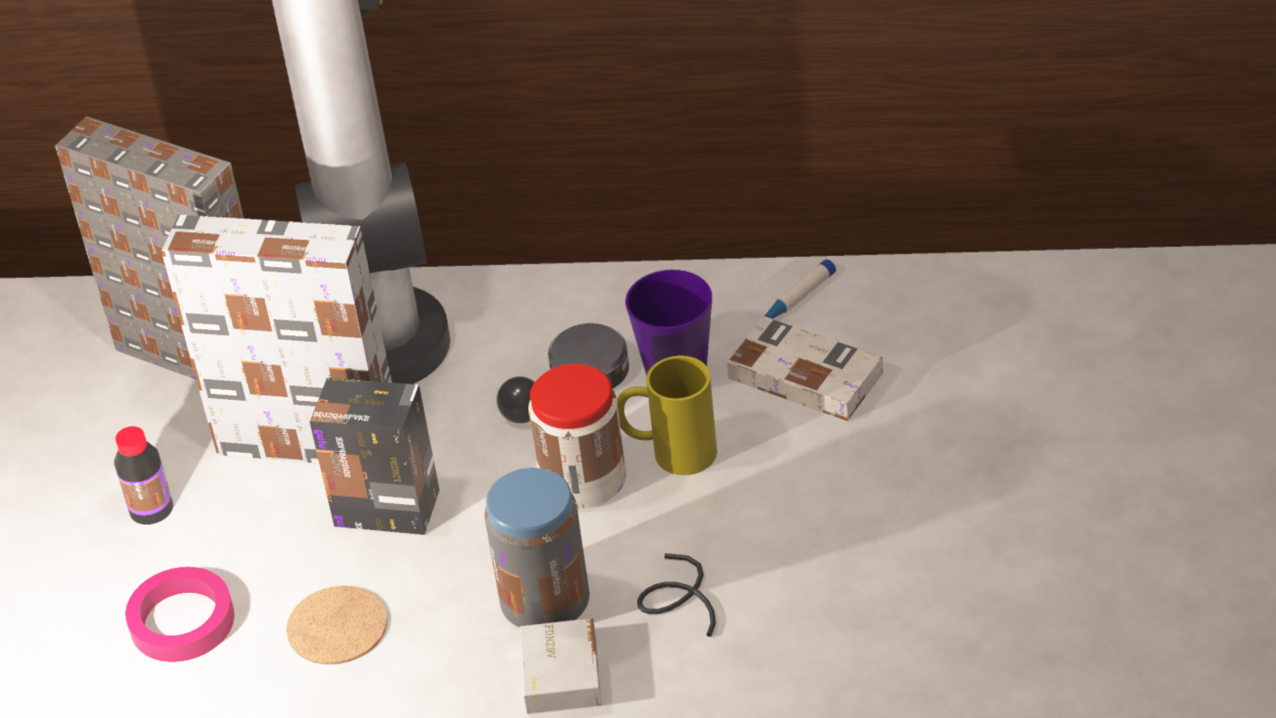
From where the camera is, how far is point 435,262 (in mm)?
3506

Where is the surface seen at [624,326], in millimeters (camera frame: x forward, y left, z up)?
(3065, 14, 35)

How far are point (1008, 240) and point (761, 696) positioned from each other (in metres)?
0.948

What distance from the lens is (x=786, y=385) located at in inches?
116.00

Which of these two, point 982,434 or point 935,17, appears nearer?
point 982,434

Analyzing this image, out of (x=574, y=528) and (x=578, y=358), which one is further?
(x=578, y=358)

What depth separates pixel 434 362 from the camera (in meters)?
3.027

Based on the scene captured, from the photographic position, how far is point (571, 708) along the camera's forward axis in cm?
268.2

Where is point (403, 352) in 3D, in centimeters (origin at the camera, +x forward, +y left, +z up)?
(301.4, 25.2, 0.7)

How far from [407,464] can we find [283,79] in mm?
706

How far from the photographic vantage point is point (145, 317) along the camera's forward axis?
3.030 metres

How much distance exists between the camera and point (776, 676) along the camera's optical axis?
2691 mm

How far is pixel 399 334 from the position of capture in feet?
9.877

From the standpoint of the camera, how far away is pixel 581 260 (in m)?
3.489

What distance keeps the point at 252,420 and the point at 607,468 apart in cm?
38.4

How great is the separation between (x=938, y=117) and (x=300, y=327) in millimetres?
885

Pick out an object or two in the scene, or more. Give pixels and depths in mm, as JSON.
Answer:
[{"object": "can", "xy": [591, 350], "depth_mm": 2991}, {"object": "bottle", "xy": [141, 477], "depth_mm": 2861}]

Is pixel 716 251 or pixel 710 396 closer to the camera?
pixel 710 396
